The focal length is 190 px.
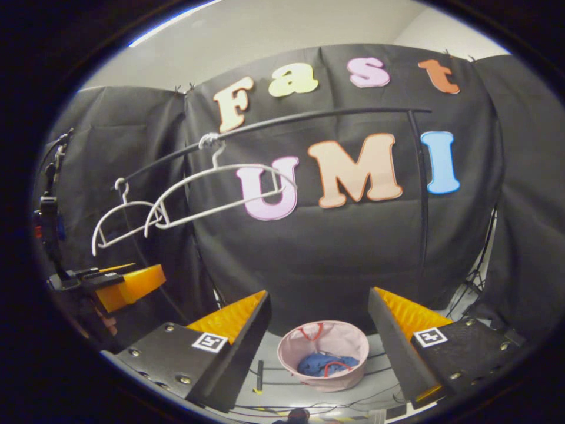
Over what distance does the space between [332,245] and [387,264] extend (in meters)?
0.278

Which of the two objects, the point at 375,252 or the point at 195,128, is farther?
the point at 195,128

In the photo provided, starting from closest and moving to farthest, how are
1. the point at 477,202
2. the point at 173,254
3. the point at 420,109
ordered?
the point at 420,109, the point at 477,202, the point at 173,254

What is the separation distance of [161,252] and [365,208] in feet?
3.348

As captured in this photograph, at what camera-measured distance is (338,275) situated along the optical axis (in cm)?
80.5

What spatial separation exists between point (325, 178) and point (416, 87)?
0.655 m

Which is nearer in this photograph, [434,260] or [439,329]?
[439,329]

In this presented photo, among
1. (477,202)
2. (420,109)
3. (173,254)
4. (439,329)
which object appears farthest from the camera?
(173,254)

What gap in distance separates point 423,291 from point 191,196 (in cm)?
142.7

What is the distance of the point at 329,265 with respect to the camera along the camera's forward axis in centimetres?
80.7

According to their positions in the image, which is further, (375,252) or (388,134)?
(375,252)

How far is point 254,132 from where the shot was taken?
82.9 centimetres

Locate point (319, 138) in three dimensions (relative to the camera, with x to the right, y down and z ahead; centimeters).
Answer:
(14.1, -34.7, 72.3)

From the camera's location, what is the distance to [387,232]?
0.700 m

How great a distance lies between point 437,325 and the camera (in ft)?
0.205

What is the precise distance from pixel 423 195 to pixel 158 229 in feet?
3.540

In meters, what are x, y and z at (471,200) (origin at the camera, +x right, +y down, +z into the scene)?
(0.823, -0.068, 0.522)

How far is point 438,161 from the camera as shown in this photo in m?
0.544

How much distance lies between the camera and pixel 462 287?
92.7 centimetres

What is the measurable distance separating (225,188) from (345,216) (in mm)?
596

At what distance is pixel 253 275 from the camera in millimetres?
943

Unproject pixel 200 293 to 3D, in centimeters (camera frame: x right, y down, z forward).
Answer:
(-51.0, 53.4, 95.9)

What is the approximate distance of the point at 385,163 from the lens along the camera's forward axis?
0.642 m
